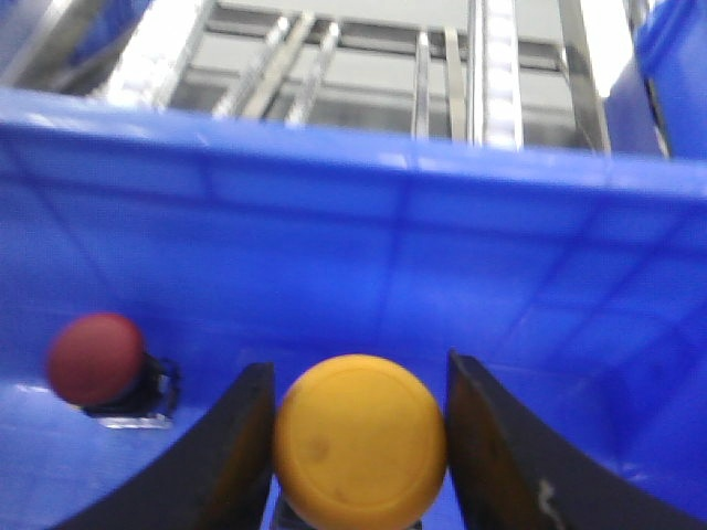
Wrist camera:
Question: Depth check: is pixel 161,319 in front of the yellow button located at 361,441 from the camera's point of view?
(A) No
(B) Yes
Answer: (A) No

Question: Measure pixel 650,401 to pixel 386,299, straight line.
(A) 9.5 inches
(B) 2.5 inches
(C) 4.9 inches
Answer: (C) 4.9 inches

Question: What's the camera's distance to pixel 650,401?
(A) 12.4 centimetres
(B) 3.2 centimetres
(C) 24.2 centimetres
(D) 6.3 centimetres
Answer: (C) 24.2 centimetres

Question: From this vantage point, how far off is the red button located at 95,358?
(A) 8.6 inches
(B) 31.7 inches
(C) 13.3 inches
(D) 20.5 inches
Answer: (A) 8.6 inches

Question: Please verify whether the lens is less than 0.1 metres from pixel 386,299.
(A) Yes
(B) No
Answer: (B) No

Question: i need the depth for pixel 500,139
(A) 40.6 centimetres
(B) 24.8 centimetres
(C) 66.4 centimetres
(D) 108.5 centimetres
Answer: (A) 40.6 centimetres

